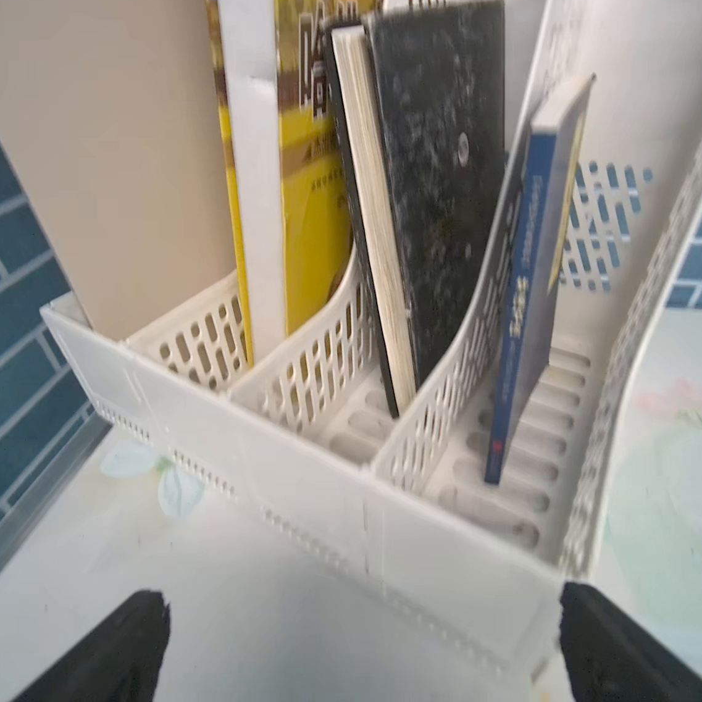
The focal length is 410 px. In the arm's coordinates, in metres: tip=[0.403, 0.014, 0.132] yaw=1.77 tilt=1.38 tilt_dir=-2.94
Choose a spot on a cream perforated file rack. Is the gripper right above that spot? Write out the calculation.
Cream perforated file rack: at (296, 463)
Going straight down, the gripper lands: below the image
Error right in the image ~ -0.030 m
Error up in the image ~ 0.073 m
Image right, in the arm's axes = (cos(yaw), sin(yaw)) = (cos(1.77), sin(1.77)) = (-0.198, 0.980)
Image up, in the arm's axes = (-sin(yaw), cos(yaw)) = (-0.980, -0.198)
Move = error right * image right + error up * image up = -0.030 * (-0.198, 0.980) + 0.073 * (-0.980, -0.198) = (-0.066, -0.044) m
Goal = tip + move = (0.403, 0.014) + (-0.066, -0.044) = (0.337, -0.030) m
Distance to move = sqrt((-0.066)**2 + (-0.044)**2) = 0.079 m
Lined up (within 0.02 m)? 0.079 >= 0.02, so no
